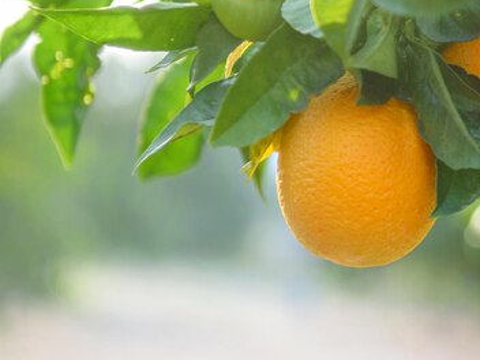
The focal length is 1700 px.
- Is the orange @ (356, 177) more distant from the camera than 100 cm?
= no
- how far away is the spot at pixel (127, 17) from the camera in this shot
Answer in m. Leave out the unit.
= 0.765
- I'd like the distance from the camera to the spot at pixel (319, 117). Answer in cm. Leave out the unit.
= 75.0
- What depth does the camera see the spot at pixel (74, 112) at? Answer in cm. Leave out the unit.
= 100.5
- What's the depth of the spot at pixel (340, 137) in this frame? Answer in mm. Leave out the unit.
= 746
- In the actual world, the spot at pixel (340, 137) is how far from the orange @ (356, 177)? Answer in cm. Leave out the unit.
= 1.9
